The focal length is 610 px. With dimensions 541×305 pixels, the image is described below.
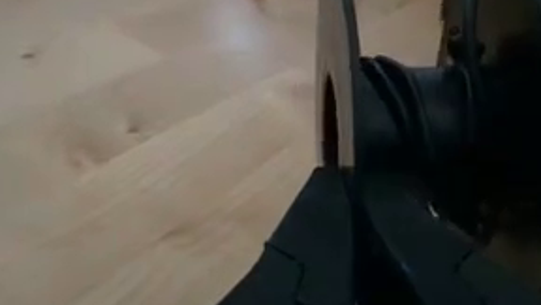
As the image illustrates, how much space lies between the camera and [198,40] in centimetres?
37.0

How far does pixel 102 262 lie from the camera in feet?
0.74

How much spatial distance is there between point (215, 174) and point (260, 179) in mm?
21

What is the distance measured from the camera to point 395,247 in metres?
0.08

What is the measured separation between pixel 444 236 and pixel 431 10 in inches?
19.20

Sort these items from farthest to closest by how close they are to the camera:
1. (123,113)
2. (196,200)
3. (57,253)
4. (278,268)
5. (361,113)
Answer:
(123,113)
(196,200)
(57,253)
(361,113)
(278,268)

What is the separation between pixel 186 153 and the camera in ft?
0.93

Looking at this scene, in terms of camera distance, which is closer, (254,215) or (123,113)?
(254,215)

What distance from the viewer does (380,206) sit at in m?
0.09

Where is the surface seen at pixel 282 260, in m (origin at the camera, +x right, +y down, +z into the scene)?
(0.002, 0.012, 0.073)

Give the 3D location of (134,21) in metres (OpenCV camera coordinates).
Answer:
(-0.082, -0.079, 0.364)

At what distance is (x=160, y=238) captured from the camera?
0.24 metres

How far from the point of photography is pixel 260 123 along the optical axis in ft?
1.05

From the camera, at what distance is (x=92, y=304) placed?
212 millimetres

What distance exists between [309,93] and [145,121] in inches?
4.18

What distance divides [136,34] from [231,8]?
0.287ft

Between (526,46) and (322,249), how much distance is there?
0.258 ft

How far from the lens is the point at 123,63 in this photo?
0.33 meters

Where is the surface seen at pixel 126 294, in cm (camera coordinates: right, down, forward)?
(-4.9, 4.8, 21.8)

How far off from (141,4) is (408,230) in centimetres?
33.6

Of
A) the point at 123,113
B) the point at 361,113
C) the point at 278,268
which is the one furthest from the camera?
the point at 123,113

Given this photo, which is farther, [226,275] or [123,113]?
[123,113]

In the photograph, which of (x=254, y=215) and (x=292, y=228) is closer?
(x=292, y=228)
